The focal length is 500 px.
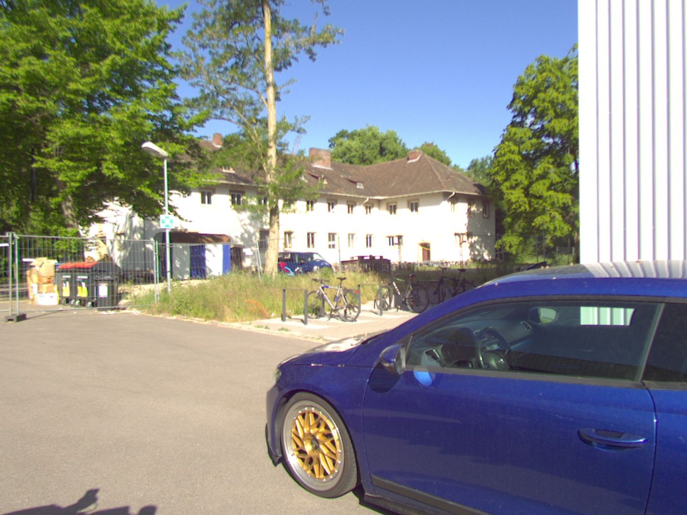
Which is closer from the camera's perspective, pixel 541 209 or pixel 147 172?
pixel 147 172

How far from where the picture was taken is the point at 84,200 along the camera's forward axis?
1983cm

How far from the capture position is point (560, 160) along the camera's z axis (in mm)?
44192

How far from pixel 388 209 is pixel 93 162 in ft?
127

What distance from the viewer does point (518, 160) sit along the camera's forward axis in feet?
145

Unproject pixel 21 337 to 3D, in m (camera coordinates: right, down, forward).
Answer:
(-6.75, 1.62, 10.18)

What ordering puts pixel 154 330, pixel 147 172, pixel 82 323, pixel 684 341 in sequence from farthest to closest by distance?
pixel 147 172 > pixel 82 323 > pixel 154 330 > pixel 684 341

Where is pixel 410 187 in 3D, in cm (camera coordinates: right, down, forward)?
(686, -710, 5260)

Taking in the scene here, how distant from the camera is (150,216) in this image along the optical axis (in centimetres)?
1858

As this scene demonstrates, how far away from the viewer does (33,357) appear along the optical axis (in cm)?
776

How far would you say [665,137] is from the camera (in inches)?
232

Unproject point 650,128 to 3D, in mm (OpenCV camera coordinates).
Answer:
(3532, -1445, 6005)

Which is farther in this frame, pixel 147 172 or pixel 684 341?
pixel 147 172

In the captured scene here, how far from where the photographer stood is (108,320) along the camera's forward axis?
1368 cm

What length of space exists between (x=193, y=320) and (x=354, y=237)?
3938cm

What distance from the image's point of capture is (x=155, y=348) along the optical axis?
8.73m

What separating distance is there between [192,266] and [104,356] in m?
18.7

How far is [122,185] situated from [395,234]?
124ft

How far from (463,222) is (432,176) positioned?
5429 millimetres

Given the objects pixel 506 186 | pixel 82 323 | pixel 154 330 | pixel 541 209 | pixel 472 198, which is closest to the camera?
pixel 154 330

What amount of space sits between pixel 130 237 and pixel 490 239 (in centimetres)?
3666

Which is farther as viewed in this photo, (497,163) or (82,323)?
(497,163)

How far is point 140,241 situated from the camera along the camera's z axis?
35.1 m
